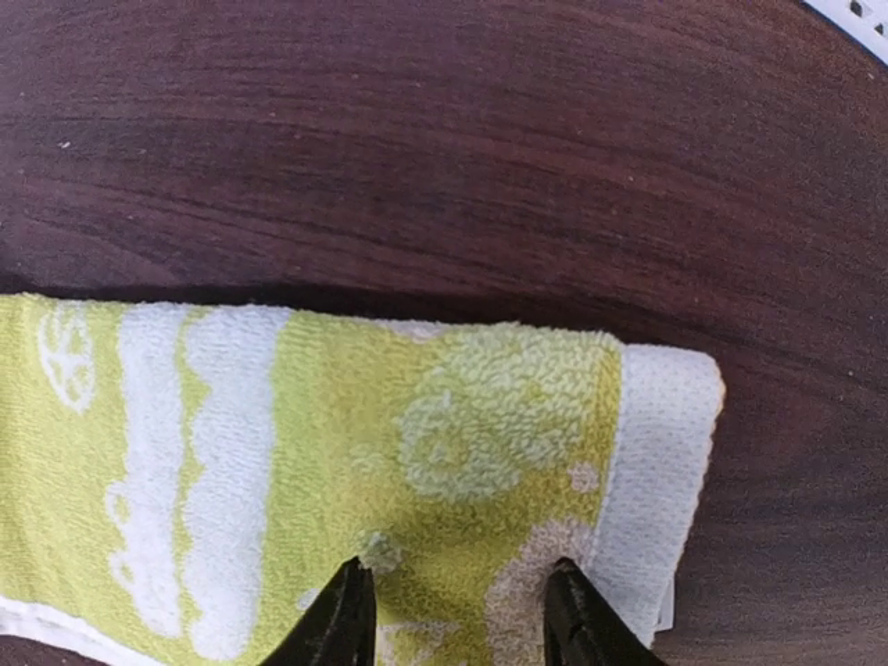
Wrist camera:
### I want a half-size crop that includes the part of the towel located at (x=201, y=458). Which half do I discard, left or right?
right

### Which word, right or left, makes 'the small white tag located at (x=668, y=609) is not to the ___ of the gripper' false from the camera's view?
right

